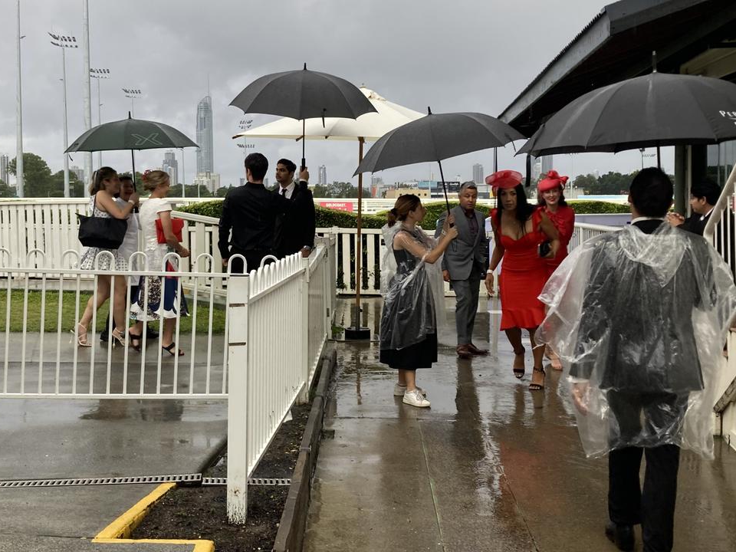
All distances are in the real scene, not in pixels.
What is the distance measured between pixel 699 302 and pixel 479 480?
1794mm

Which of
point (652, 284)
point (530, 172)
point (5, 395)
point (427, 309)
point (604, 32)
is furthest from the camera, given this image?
point (530, 172)

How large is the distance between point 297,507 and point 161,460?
1279 mm

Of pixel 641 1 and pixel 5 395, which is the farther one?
pixel 641 1

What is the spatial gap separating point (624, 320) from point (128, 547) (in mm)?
2318

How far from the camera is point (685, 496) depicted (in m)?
5.08

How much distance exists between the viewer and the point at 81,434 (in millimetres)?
5757

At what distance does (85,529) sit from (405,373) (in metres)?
3.56

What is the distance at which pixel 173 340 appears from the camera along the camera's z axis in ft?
28.6

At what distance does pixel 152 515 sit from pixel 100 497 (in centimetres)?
38

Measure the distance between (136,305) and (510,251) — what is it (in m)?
3.27

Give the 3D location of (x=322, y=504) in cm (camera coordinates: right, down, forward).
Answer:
(-24, 120, 489)

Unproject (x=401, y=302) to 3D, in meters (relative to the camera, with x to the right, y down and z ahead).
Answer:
(0.25, 0.20, 7.07)

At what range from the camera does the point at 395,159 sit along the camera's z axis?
23.4 feet

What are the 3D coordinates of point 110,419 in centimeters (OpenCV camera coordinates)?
(-170, 95, 613)

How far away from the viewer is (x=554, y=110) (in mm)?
15713

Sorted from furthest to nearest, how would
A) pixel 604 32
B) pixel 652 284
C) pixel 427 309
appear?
pixel 604 32, pixel 427 309, pixel 652 284

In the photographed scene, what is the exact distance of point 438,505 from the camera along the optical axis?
16.1ft

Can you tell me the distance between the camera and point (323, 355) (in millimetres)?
8446

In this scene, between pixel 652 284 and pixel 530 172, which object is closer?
pixel 652 284

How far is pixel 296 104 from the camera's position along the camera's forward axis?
26.8 ft

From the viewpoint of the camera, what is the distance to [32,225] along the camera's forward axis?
47.7ft

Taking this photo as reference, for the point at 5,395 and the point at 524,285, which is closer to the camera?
the point at 5,395
